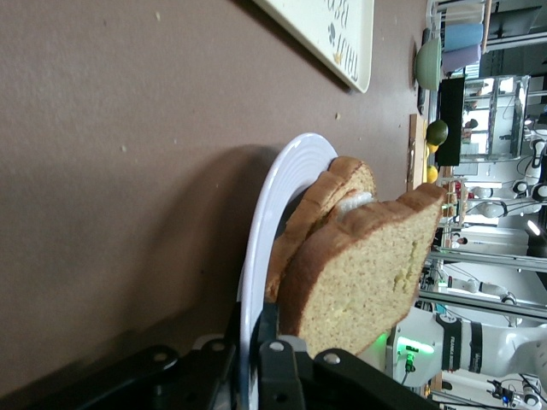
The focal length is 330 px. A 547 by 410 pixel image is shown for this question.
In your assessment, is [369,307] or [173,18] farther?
[369,307]

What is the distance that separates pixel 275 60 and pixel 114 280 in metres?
0.172

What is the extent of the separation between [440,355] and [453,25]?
0.996 meters

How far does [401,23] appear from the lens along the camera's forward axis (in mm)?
654

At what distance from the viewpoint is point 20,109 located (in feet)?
0.305

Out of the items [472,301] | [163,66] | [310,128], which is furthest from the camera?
[472,301]

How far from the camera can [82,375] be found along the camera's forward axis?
114 millimetres

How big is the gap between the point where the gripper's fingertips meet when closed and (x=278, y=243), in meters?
0.047

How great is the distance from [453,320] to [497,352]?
9.9 centimetres

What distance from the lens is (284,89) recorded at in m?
0.234

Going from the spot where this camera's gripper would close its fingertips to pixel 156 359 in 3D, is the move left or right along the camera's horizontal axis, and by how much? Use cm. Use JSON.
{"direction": "left", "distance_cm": 2.9}

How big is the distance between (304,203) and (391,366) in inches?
28.35

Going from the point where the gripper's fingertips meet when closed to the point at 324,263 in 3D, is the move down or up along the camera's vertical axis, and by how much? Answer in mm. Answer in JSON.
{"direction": "up", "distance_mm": 37}

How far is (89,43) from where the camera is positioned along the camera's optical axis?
0.110 m

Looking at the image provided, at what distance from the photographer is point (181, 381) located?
9.3cm

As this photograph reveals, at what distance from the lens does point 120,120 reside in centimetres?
12.2

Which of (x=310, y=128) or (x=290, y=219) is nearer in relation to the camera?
(x=290, y=219)

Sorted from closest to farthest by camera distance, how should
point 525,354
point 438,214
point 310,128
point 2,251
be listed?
point 2,251 → point 438,214 → point 310,128 → point 525,354

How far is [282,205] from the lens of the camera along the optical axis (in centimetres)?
16.8

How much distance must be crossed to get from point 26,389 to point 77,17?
11.7 cm

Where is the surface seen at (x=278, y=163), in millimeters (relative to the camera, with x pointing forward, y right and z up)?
(150, 1, 20)

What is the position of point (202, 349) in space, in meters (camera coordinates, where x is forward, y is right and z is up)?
(0.117, -0.026, -0.050)

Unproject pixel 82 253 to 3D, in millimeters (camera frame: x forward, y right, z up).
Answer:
(111, -66, -15)

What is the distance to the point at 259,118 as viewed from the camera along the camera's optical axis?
8.17 inches

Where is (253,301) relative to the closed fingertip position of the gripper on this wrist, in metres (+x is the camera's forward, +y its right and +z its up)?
(-0.035, 0.001, 0.026)

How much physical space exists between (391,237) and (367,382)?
104 mm

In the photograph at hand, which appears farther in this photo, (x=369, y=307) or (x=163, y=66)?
(x=369, y=307)
